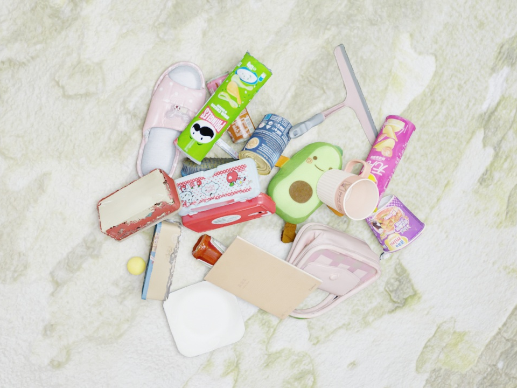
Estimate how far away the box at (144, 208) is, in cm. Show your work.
Opposite edges: (100, 228), (175, 186)
Actual span ≈ 17.8 cm
Span in pixels = √((175 - 100)² + (228 - 186)²) = 86 px
Focal length ≈ 490 px
Depth = focal length · actual span / span in pixels = 490 · 17.8 / 86 = 101.4 cm
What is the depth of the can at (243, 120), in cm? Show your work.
Opposite edges: (216, 77), (246, 140)
Actual span ≈ 14.9 cm
Span in pixels = √((246 - 216)² + (140 - 77)²) = 70 px
Depth = focal length · actual span / span in pixels = 490 · 14.9 / 70 = 104.3 cm
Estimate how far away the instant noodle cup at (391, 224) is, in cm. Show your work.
Opposite edges: (380, 200), (417, 236)
Actual span ≈ 11.7 cm
Span in pixels = √((417 - 380)² + (236 - 200)²) = 52 px
Depth = focal length · actual span / span in pixels = 490 · 11.7 / 52 = 110.2 cm
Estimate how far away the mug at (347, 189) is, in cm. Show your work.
Opposite edges: (316, 189), (378, 189)
Actual span ≈ 12.6 cm
Span in pixels = 378 - 316 = 62 px
Depth = focal length · actual span / span in pixels = 490 · 12.6 / 62 = 99.6 cm
